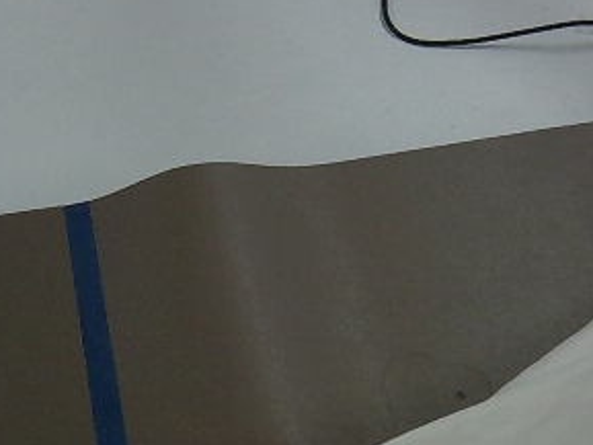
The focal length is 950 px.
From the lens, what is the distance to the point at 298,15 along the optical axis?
24.80 inches

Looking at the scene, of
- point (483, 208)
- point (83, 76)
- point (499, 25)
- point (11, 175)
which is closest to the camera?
point (483, 208)

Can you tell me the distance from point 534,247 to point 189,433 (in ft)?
0.507

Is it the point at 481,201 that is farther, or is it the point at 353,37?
the point at 353,37

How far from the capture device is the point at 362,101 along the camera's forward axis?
22.81 inches

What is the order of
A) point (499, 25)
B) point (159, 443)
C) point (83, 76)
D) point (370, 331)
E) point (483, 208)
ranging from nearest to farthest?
point (159, 443) → point (370, 331) → point (483, 208) → point (83, 76) → point (499, 25)

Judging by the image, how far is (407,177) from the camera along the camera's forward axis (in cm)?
39.8

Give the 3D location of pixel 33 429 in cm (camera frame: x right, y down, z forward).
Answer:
(-8.9, 7.0, 31.6)

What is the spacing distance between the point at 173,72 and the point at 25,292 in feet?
0.868

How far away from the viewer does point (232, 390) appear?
1.081 ft

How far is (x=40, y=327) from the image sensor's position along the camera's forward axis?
0.344m

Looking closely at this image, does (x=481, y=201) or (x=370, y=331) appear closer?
(x=370, y=331)

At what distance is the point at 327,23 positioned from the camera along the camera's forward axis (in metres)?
0.625

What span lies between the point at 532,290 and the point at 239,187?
12.2 centimetres

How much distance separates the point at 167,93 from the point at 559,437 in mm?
340

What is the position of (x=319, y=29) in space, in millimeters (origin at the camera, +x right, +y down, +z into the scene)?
(14, -121, 620)

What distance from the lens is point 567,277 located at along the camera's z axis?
368 millimetres

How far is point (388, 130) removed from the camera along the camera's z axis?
0.565 m

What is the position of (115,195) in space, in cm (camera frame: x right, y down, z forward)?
(-7.3, -1.1, 38.5)

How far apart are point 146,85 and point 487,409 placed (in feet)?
1.102

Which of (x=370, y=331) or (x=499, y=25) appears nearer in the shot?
(x=370, y=331)

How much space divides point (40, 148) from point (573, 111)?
0.313 meters

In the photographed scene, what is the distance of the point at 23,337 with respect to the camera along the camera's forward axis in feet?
1.117
